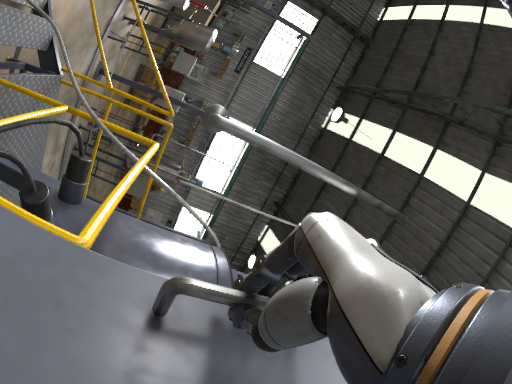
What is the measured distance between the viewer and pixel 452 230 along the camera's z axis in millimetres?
3942

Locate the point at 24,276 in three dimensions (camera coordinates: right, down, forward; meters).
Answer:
(-0.162, 0.059, 0.113)

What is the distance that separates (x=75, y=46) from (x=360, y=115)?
7.44 metres

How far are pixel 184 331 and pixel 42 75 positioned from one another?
1.66 m

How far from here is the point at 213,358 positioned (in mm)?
151

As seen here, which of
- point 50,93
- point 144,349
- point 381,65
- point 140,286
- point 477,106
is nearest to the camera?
point 144,349

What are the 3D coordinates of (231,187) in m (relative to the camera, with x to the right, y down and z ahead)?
(-0.856, -0.157, 8.679)

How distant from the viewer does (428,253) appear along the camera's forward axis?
4.35m

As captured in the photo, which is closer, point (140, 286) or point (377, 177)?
point (140, 286)

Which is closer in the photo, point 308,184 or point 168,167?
point 168,167

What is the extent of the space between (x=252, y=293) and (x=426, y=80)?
7.56 metres

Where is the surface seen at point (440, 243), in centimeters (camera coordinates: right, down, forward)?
(392.1, 109.4, 420.7)

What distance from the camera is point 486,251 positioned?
3.03 m

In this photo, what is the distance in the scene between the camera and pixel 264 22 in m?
6.76

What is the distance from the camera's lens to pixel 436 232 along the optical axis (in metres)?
4.33

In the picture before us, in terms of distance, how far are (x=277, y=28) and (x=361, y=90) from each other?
3390mm

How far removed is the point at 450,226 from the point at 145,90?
611.1 centimetres

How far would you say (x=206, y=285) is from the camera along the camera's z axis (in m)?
0.15

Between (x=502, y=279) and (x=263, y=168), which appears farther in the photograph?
(x=263, y=168)

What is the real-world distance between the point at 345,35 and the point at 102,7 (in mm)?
8142

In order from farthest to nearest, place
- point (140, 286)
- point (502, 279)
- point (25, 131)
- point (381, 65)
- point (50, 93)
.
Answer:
point (381, 65) → point (502, 279) → point (50, 93) → point (25, 131) → point (140, 286)

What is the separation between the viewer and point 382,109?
20.996 feet

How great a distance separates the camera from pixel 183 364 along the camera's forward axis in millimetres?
136
